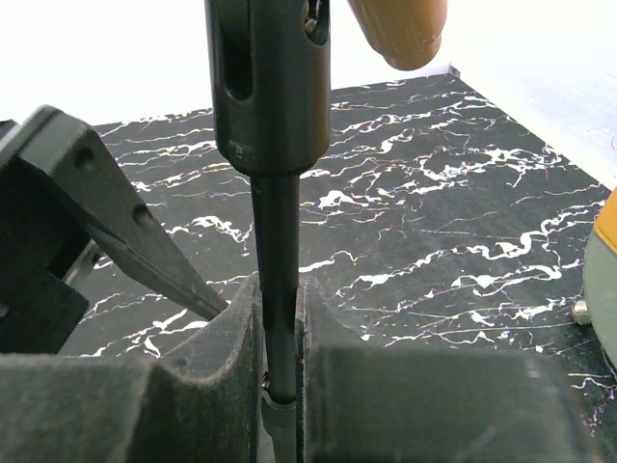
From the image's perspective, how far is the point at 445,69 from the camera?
78.1 cm

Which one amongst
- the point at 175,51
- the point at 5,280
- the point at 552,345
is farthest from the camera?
the point at 175,51

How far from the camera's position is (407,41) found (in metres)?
0.135

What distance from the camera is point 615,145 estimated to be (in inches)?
21.29

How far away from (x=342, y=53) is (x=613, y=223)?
497 mm

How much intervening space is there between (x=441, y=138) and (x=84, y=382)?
625 mm

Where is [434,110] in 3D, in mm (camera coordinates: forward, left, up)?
(663, -199, 191)

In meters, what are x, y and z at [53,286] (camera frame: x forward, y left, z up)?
(0.166, 0.103, -0.022)

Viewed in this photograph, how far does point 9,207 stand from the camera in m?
0.132

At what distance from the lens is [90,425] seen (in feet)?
0.111

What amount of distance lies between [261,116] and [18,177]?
94mm

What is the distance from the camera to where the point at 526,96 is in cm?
64.7

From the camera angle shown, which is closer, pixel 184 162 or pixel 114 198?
pixel 114 198

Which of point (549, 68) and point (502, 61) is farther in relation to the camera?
point (502, 61)

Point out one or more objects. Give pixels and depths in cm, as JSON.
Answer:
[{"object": "microphone", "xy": [397, 29], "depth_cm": 13.1}]

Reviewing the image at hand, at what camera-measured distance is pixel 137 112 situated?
2.008ft

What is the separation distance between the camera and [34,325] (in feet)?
0.535

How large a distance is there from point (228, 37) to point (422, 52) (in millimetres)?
84
